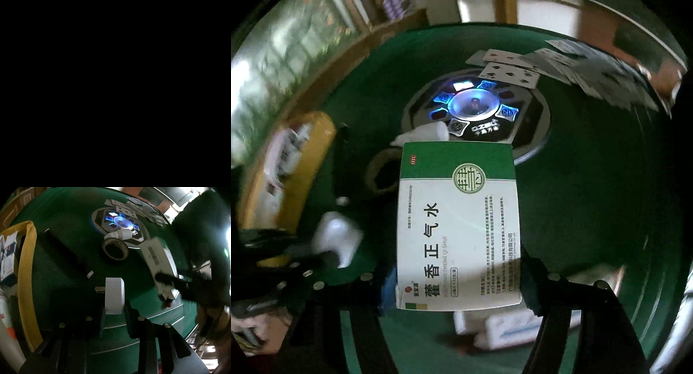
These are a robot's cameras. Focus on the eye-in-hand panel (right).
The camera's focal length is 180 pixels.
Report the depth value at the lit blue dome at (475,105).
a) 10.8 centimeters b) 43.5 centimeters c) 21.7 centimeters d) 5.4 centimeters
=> c
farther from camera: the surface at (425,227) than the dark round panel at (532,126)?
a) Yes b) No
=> b
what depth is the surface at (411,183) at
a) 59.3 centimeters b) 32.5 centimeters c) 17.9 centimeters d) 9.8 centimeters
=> d
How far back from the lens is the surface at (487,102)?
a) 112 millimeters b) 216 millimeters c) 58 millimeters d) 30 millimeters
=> b
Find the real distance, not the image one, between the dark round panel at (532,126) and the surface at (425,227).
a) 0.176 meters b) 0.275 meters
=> a
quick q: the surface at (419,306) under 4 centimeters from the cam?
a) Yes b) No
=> b
